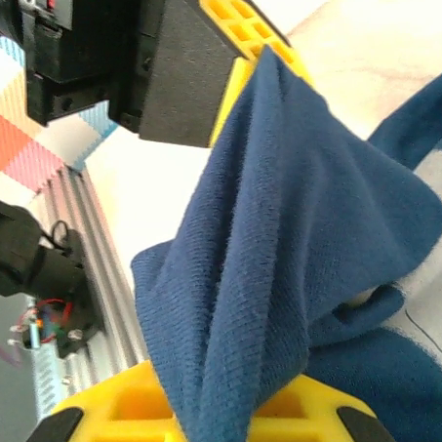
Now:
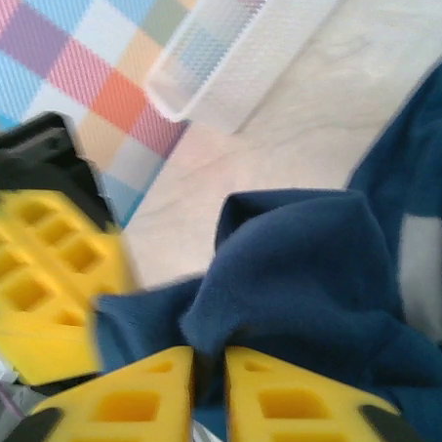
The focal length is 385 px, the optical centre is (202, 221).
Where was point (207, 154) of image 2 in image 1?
hidden
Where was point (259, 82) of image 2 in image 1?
[298, 5]
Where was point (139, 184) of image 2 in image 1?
hidden
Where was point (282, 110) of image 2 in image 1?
[315, 44]
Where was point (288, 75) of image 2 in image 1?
[331, 7]
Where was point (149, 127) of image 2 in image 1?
hidden
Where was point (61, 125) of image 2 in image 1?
moved
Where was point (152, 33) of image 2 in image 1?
out of view
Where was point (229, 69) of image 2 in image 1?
out of view
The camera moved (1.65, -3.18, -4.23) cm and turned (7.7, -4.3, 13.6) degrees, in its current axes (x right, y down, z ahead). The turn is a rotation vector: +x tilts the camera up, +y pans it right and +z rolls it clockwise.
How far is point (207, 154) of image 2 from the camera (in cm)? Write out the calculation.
Match in image 1: hidden, so can't triangulate
Estimated depth ≈ 63.4 cm
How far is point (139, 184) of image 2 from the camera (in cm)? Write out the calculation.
Match in image 1: hidden, so can't triangulate
Estimated depth ≈ 79.5 cm
